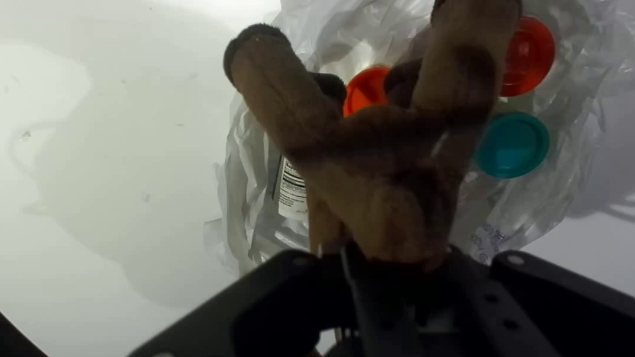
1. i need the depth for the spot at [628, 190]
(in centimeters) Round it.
around 38 centimeters
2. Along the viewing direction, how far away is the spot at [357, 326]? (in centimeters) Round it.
around 9 centimeters
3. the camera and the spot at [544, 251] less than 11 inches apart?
nope
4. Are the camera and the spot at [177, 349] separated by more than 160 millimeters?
nope
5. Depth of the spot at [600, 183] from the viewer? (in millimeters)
around 384 millimeters
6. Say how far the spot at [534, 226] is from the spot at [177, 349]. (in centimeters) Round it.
around 35 centimeters
